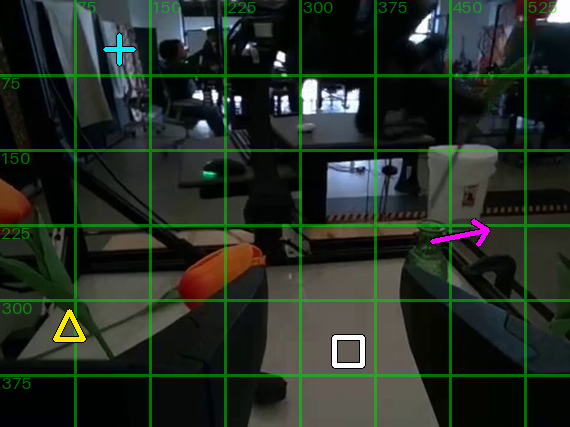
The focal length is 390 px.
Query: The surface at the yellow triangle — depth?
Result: 2.0ft.
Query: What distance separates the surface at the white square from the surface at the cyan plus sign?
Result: 16.4ft.
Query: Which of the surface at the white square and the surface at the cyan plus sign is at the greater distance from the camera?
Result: The surface at the cyan plus sign.
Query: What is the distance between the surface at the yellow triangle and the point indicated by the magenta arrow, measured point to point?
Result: 9.2ft.
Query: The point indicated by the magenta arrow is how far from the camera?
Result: 9.0ft.
